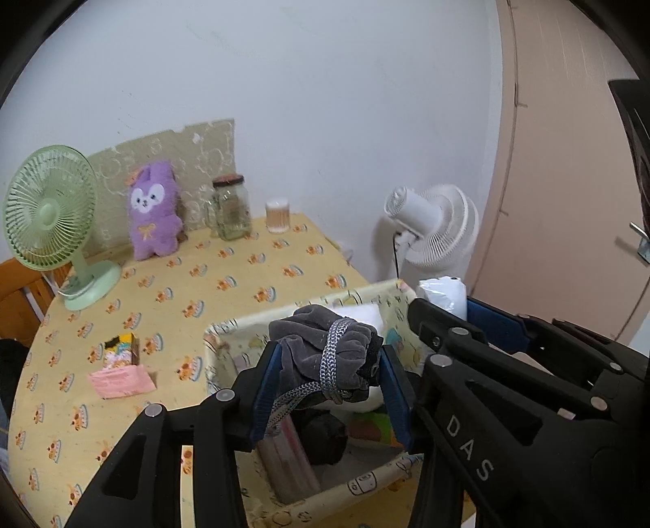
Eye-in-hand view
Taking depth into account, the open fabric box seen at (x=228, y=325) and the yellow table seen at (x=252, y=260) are 29.6 centimeters apart.
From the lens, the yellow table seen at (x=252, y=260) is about 46.7 centimeters away.
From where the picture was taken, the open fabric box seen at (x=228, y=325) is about 19.0 centimeters away.
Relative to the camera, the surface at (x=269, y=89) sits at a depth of 46.8 centimeters.
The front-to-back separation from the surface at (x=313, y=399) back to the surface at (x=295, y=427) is 6.5 centimeters.
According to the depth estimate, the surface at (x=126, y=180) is 43.2 centimeters from the camera.
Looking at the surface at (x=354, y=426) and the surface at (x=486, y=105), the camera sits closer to the surface at (x=354, y=426).
